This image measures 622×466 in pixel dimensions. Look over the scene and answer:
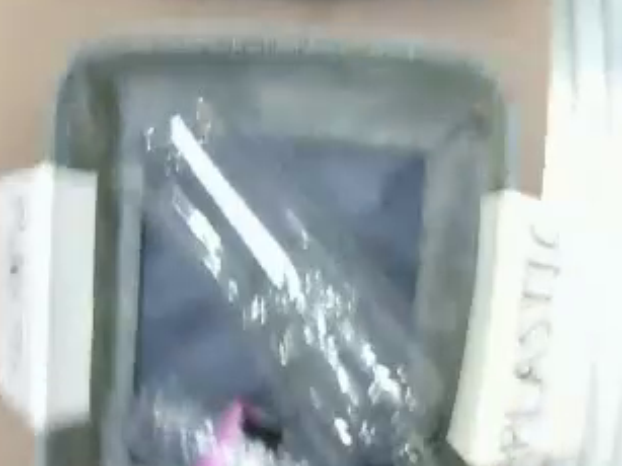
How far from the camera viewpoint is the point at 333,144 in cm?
43.0

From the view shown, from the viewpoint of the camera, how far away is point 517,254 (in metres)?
0.33

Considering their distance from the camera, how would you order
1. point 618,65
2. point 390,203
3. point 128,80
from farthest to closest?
point 618,65 → point 390,203 → point 128,80

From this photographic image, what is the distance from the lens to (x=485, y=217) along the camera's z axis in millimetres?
356

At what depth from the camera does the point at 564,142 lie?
0.57 meters

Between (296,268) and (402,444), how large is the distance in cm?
12.0

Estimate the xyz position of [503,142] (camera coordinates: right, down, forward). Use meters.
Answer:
(0.092, -0.044, 0.345)

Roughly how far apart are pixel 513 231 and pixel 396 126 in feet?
0.37

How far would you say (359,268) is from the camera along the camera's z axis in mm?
426

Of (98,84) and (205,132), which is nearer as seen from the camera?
(98,84)

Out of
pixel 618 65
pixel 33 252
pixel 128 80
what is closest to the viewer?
pixel 33 252

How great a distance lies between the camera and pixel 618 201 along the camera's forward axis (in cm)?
56.5

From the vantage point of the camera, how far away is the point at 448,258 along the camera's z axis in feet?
1.35

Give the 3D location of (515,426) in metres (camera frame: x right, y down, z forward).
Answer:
(0.102, 0.091, 0.343)

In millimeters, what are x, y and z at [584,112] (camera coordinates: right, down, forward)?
(223, -102, 569)

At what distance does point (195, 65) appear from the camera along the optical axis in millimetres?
370

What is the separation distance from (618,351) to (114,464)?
40.0 centimetres

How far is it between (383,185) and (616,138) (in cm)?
25.7

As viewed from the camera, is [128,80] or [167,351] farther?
[167,351]

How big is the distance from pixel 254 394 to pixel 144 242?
0.11 m

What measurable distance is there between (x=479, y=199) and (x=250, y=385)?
171 mm

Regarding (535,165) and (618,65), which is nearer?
(535,165)

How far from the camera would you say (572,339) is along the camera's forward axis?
369 mm
